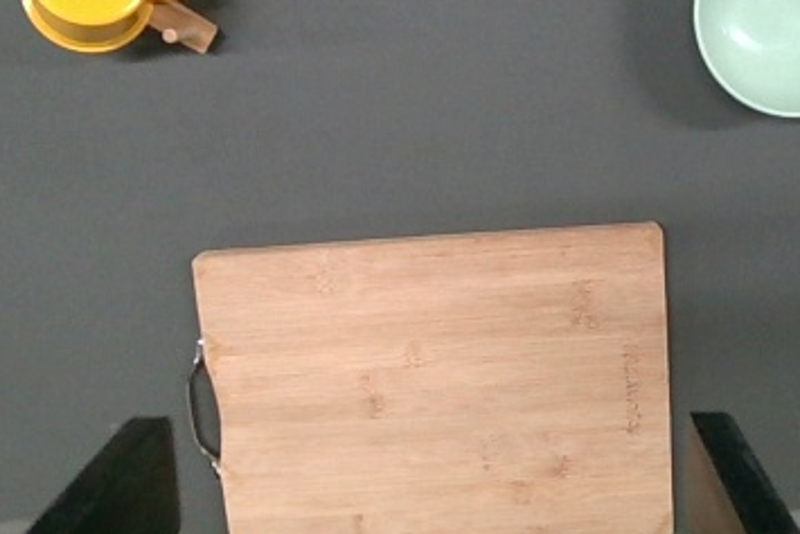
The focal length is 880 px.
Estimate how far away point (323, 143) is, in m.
0.61
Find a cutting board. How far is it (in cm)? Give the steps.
Pixel: (433, 390)
Edge pixels: (218, 408), (668, 379)
Size in pixels = sqrt((668 - 218)^2 + (408 - 379)^2) = 451 px
Physical size ≈ 32.6 cm
Depth = focal length * physical size / size in pixels = 880 * 32.6 / 451 = 63.6 cm
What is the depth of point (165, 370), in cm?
64.1
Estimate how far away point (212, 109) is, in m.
0.61
